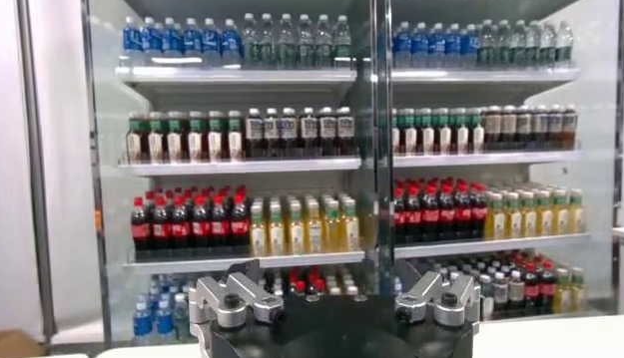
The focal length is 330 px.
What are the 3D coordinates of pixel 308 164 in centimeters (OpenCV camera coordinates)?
(-1.5, -5.5, 121.2)

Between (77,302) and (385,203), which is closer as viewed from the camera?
(385,203)

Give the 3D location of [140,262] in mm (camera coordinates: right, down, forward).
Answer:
(-619, 302, 1170)

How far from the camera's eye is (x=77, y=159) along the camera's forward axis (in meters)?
1.675

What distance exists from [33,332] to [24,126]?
106.4 cm

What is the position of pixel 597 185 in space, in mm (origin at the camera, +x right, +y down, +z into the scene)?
(1184, 29, 1342)

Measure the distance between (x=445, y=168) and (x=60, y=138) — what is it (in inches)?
77.10

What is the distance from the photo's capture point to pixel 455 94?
159.2 cm

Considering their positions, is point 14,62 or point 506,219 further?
point 14,62

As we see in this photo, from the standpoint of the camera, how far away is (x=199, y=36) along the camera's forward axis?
4.138ft

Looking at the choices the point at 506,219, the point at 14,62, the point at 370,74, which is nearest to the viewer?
the point at 370,74

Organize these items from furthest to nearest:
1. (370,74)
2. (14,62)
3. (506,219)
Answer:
(14,62) → (506,219) → (370,74)

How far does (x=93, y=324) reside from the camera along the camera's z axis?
1730 mm

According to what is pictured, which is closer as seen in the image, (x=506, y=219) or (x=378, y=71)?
(x=378, y=71)

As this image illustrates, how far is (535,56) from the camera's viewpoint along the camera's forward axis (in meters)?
1.390

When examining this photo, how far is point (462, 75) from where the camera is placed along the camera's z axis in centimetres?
133.4

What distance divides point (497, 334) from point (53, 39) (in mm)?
2196

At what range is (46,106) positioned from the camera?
65.32 inches

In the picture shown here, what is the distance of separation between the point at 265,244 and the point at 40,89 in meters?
1.456

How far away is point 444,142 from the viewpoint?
1334mm

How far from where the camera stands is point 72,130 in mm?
1676

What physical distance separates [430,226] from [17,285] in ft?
6.686

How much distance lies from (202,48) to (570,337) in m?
1.360
